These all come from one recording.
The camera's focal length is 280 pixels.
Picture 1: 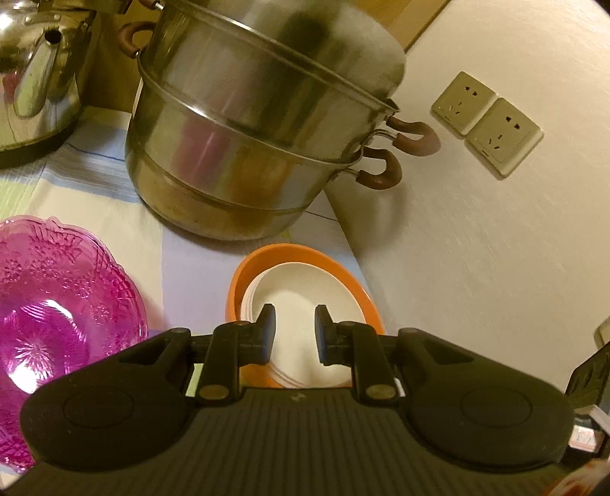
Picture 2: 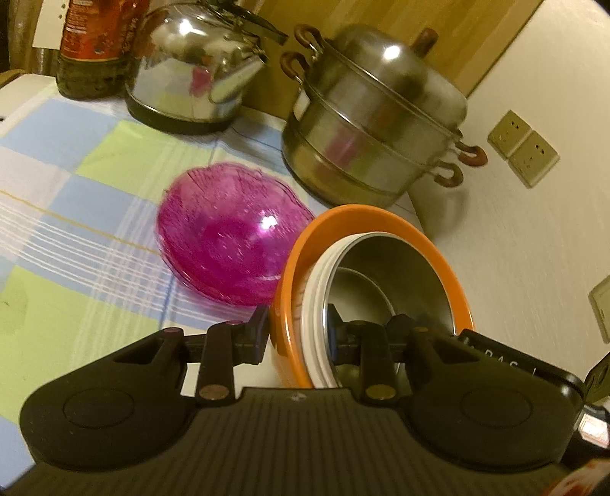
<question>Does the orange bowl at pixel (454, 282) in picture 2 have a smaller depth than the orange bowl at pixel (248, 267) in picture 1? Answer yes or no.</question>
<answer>Yes.</answer>
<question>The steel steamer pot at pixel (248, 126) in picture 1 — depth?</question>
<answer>Around 203 mm.</answer>
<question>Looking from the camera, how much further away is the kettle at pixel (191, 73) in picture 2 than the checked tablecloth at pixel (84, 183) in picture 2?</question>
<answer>Around 71 mm.</answer>
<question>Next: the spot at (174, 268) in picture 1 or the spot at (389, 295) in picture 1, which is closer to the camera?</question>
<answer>The spot at (174, 268) in picture 1.</answer>
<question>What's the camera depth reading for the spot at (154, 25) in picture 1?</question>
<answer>Around 250 mm.</answer>
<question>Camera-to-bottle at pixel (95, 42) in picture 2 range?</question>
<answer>Around 281 mm.</answer>
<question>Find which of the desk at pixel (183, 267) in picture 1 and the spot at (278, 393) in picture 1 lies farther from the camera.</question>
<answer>The desk at pixel (183, 267) in picture 1.</answer>
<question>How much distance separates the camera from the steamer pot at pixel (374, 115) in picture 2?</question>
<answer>Around 347 mm.</answer>
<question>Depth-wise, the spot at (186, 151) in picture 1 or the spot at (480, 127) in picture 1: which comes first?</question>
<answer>The spot at (186, 151) in picture 1.</answer>
